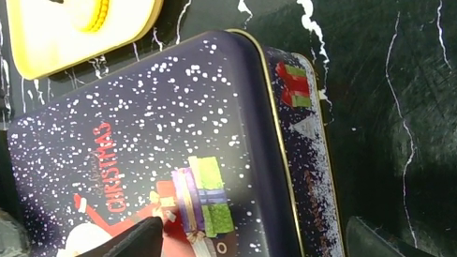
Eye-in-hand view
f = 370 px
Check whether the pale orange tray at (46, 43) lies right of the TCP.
Nope
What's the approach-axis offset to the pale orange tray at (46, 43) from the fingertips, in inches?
9 inches.
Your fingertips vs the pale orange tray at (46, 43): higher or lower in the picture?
Lower.
